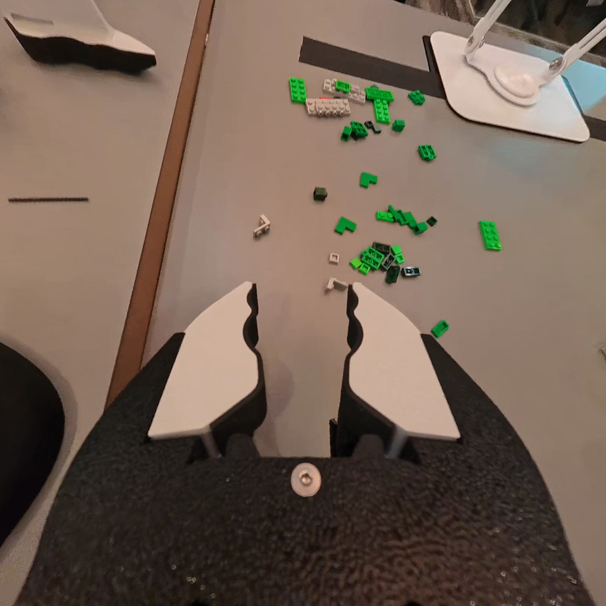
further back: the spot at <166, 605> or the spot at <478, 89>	The spot at <478, 89>
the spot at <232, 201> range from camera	212 mm
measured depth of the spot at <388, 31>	340 mm
